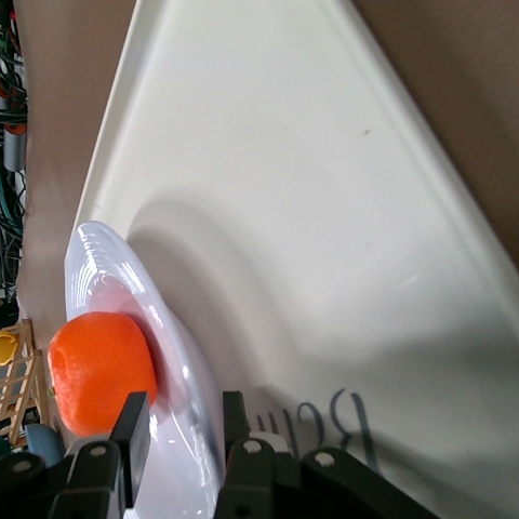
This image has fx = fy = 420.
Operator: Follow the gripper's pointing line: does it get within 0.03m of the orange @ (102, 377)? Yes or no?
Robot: No.
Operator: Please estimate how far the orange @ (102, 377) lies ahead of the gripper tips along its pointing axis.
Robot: Around 4.4cm.
